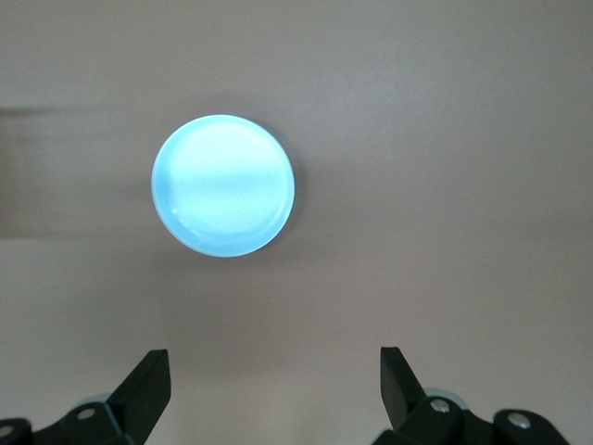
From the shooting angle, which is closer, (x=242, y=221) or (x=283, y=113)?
(x=283, y=113)

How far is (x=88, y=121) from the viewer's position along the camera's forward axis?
468mm

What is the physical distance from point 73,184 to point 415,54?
483 mm

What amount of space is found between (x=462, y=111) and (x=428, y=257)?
200mm

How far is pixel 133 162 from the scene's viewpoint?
1.577 ft

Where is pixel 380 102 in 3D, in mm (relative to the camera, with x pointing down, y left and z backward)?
(-156, -105, -460)

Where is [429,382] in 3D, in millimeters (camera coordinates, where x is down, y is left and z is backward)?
(248, -205, -558)

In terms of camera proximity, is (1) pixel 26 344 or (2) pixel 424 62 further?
(1) pixel 26 344

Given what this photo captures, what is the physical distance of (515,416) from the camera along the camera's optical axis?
9.6 cm

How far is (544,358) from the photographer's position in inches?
21.53

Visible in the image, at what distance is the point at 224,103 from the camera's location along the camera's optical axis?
46.2 centimetres

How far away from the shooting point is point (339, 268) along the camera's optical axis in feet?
1.688

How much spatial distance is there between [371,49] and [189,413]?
0.603 metres

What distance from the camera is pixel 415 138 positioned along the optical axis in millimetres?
470

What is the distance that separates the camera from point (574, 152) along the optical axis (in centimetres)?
47.2

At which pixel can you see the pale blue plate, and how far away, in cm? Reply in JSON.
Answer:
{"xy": [222, 184], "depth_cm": 48.5}

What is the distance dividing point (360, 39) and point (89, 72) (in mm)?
346

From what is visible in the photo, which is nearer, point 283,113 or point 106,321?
point 283,113
